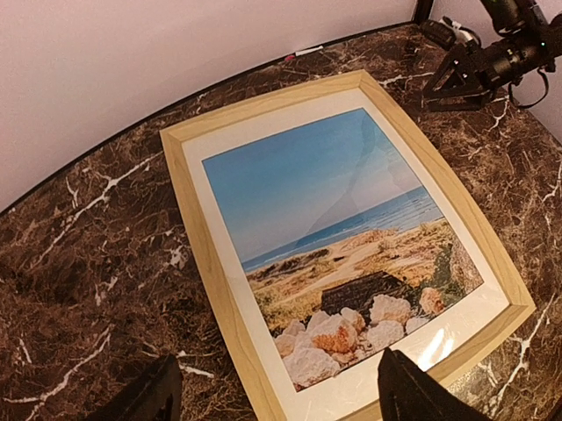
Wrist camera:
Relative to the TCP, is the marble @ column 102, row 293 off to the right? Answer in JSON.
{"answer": false}
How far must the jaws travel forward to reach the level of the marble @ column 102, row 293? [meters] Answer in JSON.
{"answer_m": 0.188}
